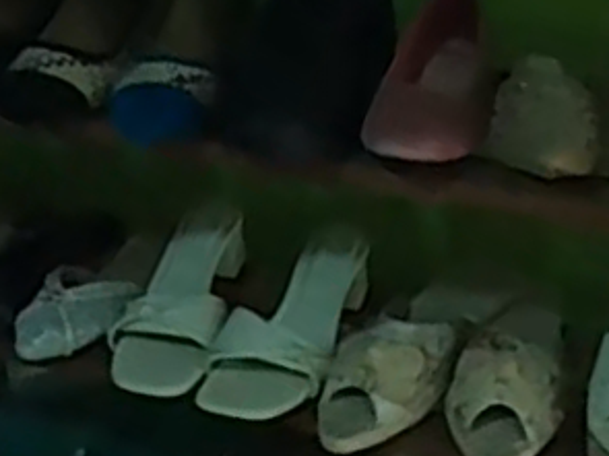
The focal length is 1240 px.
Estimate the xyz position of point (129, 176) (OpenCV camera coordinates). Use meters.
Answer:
(-0.185, -0.054, 1.306)

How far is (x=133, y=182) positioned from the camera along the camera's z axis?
4.267 ft

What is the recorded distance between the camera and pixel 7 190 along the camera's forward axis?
134.9cm

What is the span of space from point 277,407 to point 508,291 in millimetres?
253

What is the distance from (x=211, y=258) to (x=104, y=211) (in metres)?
0.230

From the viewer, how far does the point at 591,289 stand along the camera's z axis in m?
1.132

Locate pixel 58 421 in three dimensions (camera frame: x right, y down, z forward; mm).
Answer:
(-282, 223, 1425)

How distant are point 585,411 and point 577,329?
14.8 centimetres

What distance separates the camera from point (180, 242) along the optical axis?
45.02 inches

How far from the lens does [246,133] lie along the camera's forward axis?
834mm

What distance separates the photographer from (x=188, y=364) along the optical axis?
3.448 feet

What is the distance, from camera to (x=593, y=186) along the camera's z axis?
0.846 metres

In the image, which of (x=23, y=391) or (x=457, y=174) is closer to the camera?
(x=457, y=174)

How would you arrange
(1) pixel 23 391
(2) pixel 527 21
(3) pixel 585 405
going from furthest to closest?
(1) pixel 23 391 → (2) pixel 527 21 → (3) pixel 585 405

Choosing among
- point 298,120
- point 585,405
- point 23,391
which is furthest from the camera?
point 23,391

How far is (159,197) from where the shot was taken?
50.52 inches

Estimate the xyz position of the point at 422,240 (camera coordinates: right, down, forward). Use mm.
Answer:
(123, 13, 1298)

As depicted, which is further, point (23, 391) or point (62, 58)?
point (23, 391)

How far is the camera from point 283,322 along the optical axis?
106.6cm

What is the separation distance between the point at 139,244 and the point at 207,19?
13.67 inches

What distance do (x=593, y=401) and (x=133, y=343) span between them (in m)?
0.387

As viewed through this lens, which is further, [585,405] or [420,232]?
[420,232]

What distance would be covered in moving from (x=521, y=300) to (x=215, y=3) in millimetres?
382
